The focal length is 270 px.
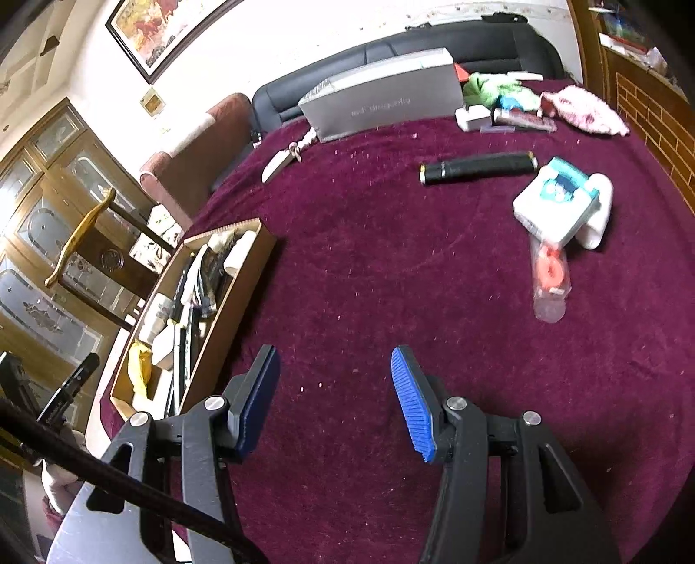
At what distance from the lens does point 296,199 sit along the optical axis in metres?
0.385

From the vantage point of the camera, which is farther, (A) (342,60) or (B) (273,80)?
(B) (273,80)

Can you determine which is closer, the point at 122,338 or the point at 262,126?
the point at 262,126

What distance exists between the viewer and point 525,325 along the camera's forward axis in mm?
157

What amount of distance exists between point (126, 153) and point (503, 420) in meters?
3.663

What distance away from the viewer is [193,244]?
0.407 m

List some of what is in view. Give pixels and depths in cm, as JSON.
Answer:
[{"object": "white-and-teal packet", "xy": [556, 204], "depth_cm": 14.6}, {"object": "grey box", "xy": [382, 104], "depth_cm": 37.0}, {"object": "white remote", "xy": [278, 165], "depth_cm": 47.0}, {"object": "black cylinder", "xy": [478, 167], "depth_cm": 24.7}]

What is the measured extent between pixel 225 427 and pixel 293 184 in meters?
0.412

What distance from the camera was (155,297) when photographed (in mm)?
354

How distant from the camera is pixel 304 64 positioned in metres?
1.266

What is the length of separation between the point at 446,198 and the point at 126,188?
354.9cm

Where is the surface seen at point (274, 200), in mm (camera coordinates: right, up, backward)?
(-97, 140, -419)

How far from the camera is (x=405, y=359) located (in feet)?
0.333

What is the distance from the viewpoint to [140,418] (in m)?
0.061

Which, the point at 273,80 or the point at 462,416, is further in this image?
the point at 273,80

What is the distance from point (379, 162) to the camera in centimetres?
35.2

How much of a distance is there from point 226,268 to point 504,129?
432 mm

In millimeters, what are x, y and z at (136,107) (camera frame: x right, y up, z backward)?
(-1915, 1728, -1629)
